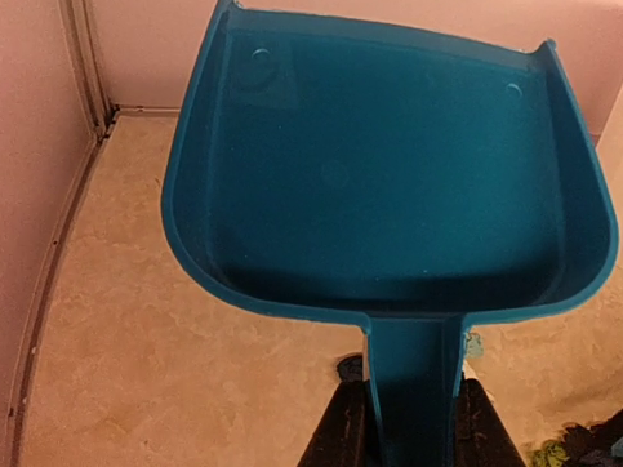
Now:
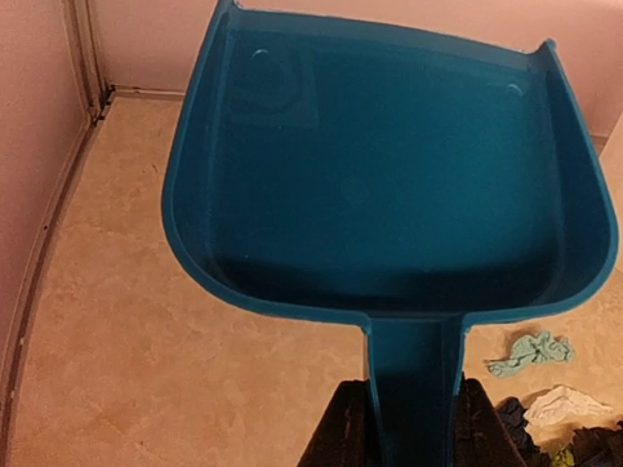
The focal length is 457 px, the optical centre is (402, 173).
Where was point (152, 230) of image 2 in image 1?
[156, 241]
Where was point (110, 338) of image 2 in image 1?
[116, 344]
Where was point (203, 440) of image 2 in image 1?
[204, 439]
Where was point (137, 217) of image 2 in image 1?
[141, 229]
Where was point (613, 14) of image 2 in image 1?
[601, 12]
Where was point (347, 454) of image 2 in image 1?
on the gripper
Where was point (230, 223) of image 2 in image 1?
on the gripper
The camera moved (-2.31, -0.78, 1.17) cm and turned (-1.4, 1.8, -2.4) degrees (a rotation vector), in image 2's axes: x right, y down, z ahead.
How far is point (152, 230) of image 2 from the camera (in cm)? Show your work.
Match in image 1: (156, 241)
Lens distortion: too large to triangulate
Depth by eye ≈ 41.1 cm
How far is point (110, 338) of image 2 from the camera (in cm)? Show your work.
Match in image 1: (116, 344)
Lens distortion: too large to triangulate
Depth by eye ≈ 32.6 cm
